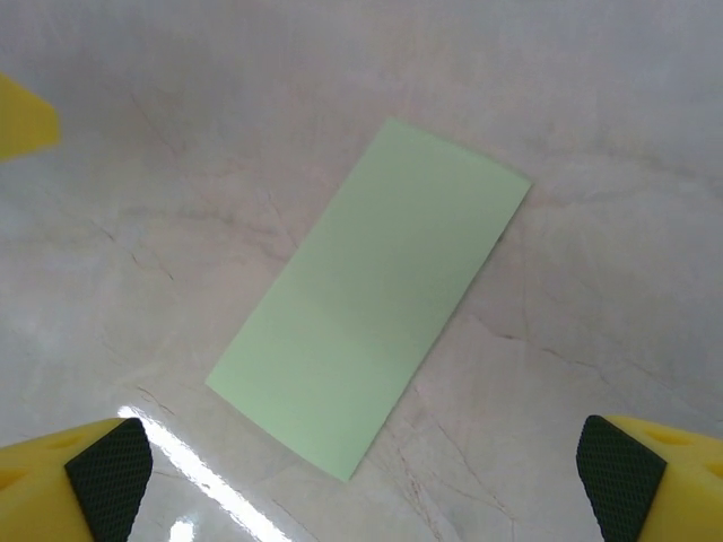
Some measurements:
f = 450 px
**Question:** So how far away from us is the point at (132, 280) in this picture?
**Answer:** Approximately 27.1 cm.

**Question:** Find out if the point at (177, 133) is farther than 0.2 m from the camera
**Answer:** Yes.

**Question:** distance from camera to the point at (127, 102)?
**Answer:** It's 30.3 cm away.

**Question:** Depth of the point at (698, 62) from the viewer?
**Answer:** Maybe 25.8 cm.

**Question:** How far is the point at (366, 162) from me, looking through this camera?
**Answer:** Looks like 27.0 cm.

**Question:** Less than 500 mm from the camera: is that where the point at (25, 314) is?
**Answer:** Yes.

